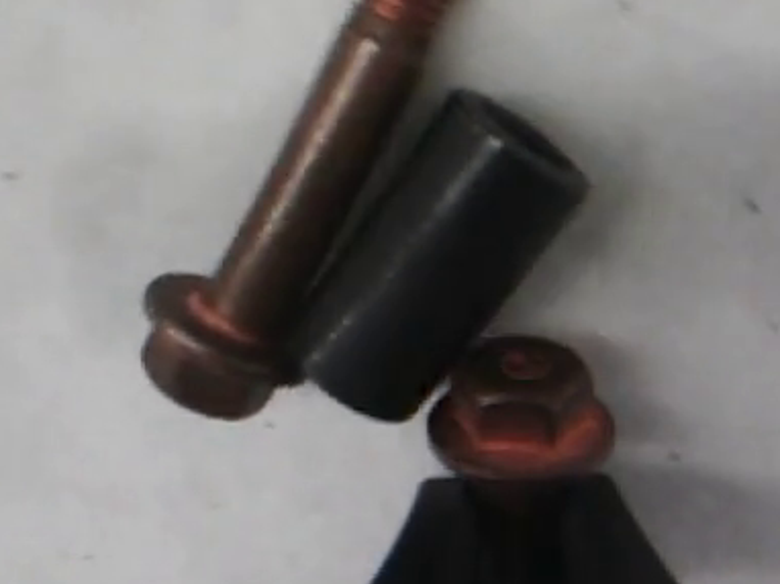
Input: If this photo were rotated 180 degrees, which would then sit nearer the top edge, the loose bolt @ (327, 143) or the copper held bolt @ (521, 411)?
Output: The copper held bolt
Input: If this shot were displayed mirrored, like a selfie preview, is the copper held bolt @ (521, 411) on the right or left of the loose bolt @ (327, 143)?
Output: Left
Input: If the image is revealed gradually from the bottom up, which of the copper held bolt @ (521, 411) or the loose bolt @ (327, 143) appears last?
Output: The loose bolt
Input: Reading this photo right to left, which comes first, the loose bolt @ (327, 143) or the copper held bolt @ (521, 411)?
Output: The copper held bolt
